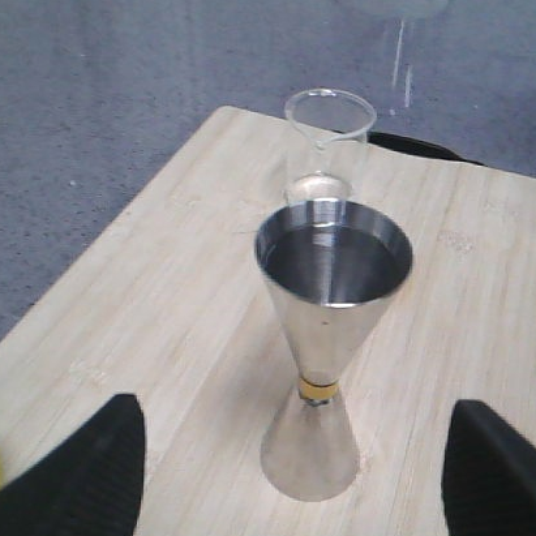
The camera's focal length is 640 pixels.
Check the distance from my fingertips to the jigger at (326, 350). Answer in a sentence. The separation between the fingertips and the jigger at (326, 350) measures 7.6 cm.
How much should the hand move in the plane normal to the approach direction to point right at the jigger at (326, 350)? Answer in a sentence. The sideways and vertical offset from the gripper's axis to the jigger at (326, 350) is 0.9 cm to the right and 2.1 cm down.
